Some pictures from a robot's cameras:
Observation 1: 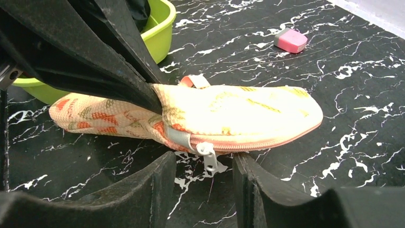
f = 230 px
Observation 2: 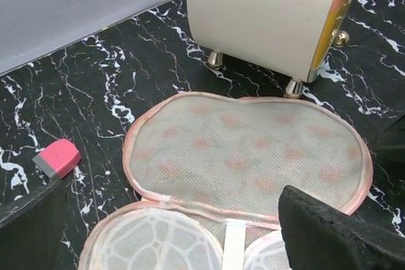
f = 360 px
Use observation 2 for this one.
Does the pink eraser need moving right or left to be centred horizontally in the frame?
right
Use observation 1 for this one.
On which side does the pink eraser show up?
right
